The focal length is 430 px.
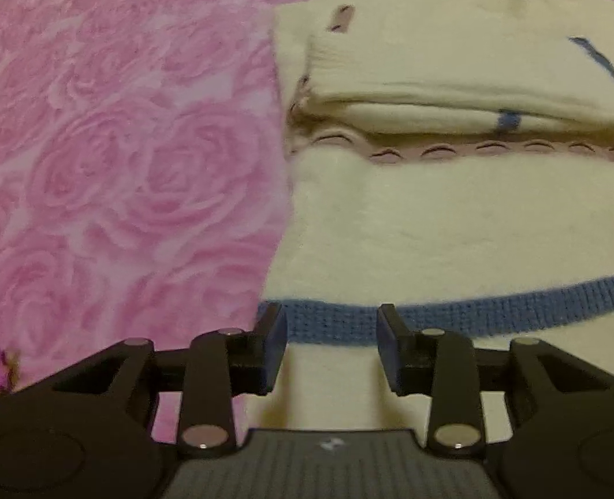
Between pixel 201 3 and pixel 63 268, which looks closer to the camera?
pixel 63 268

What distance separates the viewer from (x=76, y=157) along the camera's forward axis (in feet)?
1.03

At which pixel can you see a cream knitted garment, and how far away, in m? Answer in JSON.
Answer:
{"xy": [543, 222], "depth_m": 0.217}

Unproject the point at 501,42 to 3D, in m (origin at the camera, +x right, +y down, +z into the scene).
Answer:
(0.155, -0.164, 0.291)

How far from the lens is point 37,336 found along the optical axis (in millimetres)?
228

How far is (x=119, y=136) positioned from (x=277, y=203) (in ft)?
0.53

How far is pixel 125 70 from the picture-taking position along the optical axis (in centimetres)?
37.5

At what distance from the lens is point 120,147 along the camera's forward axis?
31.3 cm

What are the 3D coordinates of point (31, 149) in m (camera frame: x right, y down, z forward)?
(-0.256, -0.085, 0.331)

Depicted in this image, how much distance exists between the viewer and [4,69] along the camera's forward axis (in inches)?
17.00

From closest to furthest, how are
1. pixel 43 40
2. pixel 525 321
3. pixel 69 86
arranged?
pixel 525 321 → pixel 69 86 → pixel 43 40

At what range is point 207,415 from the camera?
7.1 centimetres

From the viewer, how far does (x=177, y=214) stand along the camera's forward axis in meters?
0.27

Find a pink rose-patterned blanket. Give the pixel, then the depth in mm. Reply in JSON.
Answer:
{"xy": [81, 164], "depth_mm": 309}

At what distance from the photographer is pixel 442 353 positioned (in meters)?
0.09

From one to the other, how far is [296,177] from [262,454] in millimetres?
202

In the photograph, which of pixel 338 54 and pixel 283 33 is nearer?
pixel 338 54

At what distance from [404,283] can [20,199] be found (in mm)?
303

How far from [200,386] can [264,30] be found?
38.0cm
